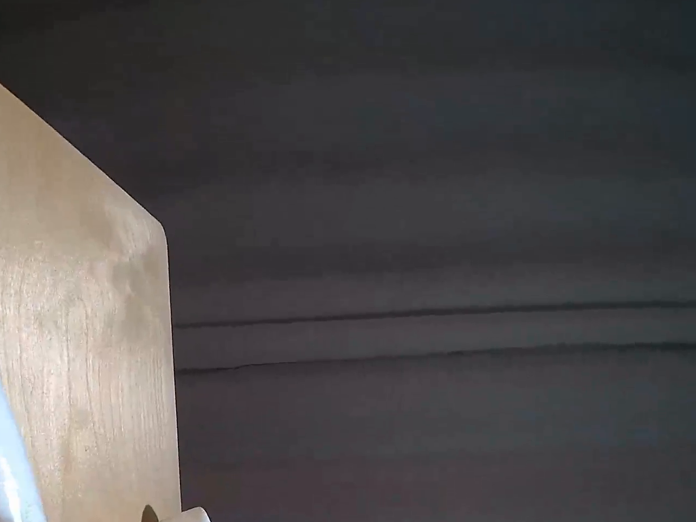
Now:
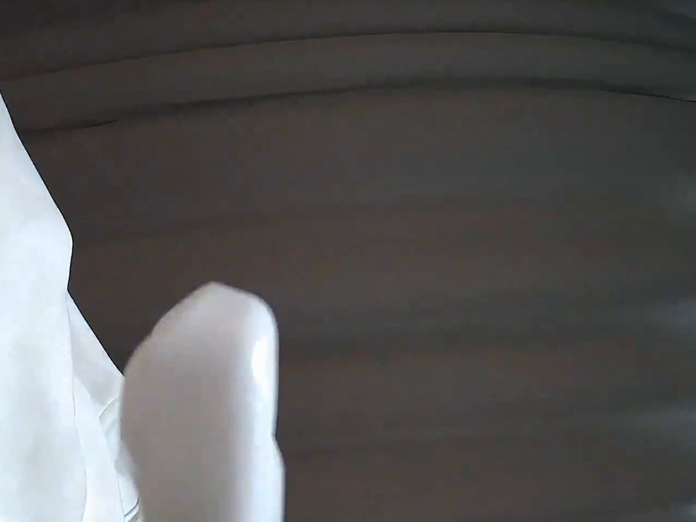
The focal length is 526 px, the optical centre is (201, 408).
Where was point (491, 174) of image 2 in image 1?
[574, 434]
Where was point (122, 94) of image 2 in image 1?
[241, 352]
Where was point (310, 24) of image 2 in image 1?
[411, 302]
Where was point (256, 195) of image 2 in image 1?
[355, 445]
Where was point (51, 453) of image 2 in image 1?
out of view
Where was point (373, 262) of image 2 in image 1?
[462, 510]
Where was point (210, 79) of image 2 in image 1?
[319, 345]
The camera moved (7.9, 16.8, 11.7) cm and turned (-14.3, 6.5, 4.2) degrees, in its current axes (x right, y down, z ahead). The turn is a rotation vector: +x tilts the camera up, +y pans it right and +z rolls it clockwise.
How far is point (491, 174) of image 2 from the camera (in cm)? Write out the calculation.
Same point in image 1: (574, 434)
Lens distortion: too large to triangulate
Estimated depth ≈ 84.8 cm
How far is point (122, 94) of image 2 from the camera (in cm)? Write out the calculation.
Same point in image 1: (241, 352)
Lens distortion: too large to triangulate
Estimated depth ≈ 83.7 cm
